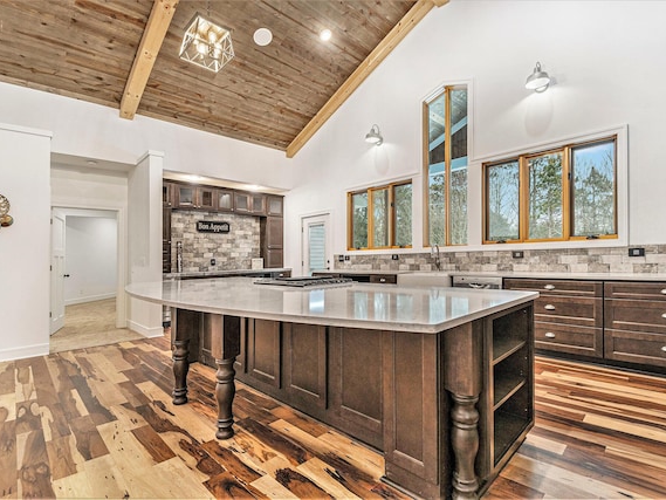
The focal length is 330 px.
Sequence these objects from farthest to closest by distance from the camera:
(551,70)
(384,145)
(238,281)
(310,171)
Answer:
1. (310,171)
2. (384,145)
3. (551,70)
4. (238,281)

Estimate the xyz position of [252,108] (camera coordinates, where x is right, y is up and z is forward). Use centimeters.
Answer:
(-135, 241, 575)

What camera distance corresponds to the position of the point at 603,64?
126 inches

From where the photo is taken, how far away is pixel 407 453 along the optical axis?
138cm

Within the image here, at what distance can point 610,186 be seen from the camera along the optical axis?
323 cm

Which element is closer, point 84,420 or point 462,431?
point 462,431

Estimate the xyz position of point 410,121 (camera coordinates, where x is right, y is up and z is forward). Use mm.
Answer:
(1177, 1942, 4990)

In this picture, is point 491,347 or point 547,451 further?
point 547,451

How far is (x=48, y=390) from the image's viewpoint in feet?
9.05

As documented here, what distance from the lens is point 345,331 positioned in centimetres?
181

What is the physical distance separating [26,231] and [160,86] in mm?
2520

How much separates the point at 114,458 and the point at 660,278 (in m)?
3.94

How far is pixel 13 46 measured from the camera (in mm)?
3883

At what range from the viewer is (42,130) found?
12.7 ft

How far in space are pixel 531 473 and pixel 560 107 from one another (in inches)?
141

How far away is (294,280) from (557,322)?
255cm

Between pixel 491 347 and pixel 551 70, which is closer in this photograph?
pixel 491 347

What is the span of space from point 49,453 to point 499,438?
90.9 inches

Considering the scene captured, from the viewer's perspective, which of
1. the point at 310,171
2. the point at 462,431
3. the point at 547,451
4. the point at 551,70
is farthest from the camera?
the point at 310,171

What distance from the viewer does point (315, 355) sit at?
6.62 ft

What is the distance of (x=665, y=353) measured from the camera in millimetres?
2565

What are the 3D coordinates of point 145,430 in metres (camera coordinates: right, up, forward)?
(-1.10, -1.07, 2.04)

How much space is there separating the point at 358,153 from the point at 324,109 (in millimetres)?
1214
